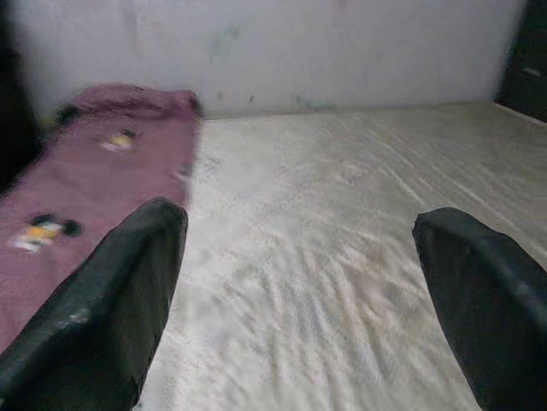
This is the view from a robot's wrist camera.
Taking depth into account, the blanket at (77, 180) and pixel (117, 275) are 973 mm apart.
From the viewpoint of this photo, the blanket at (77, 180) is 902 mm away.
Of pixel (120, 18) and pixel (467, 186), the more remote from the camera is pixel (120, 18).
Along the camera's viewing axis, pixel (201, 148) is 1106 mm out.
